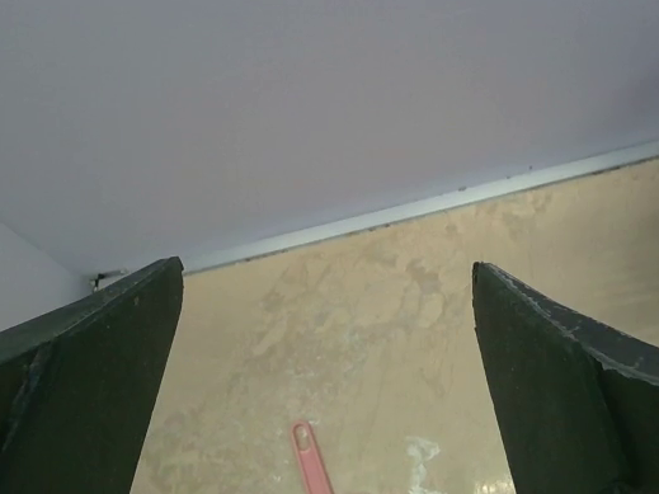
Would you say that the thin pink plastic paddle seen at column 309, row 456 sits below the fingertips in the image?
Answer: Yes.
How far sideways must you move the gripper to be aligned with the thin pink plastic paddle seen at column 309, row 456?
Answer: 3.3 centimetres to the left, more or less.
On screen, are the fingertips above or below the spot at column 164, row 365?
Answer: The fingertips appear above the spot at column 164, row 365 in the picture.
